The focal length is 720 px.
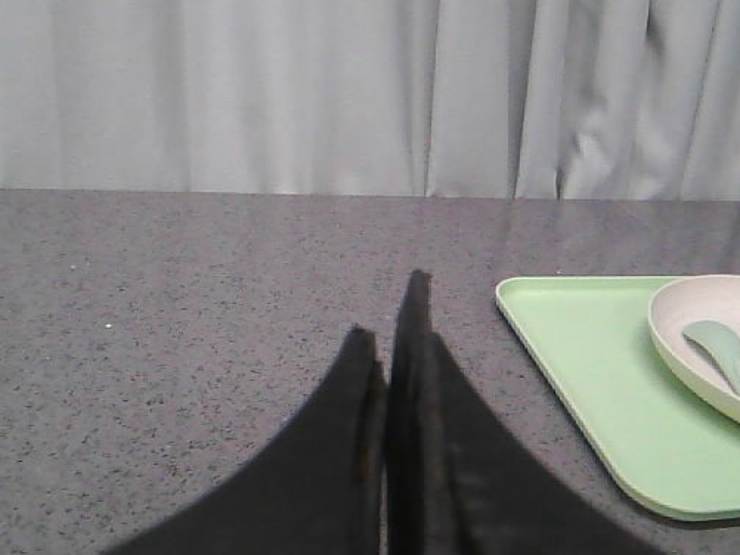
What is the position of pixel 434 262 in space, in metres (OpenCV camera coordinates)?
(0.059, -0.014, 0.658)

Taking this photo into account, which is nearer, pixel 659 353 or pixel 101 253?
pixel 659 353

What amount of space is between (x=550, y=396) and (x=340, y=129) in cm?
40.9

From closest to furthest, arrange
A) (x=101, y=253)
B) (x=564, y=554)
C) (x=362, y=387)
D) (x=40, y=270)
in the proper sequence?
(x=564, y=554) < (x=362, y=387) < (x=40, y=270) < (x=101, y=253)

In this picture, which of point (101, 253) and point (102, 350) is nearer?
point (102, 350)

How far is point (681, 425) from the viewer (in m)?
0.45

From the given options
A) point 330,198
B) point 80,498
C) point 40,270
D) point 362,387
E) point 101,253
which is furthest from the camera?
point 330,198

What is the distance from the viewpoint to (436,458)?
82 millimetres

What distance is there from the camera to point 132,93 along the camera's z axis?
28.38 inches

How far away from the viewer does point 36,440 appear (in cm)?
41.0

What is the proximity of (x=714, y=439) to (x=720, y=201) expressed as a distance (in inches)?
20.88

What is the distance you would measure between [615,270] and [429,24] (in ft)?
1.03

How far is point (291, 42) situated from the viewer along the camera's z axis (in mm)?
724

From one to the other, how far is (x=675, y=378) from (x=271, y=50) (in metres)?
0.49

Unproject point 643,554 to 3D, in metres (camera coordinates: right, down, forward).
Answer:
(0.023, 0.023, 0.063)

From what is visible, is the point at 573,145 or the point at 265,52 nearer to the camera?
the point at 265,52

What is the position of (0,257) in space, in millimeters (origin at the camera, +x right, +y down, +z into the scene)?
(-298, -17, 604)

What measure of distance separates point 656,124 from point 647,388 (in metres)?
0.46

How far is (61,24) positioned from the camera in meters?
0.68

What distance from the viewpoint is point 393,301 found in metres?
0.58

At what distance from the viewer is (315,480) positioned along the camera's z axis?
75 mm

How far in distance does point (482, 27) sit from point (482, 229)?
8.37 inches

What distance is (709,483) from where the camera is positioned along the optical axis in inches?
16.06
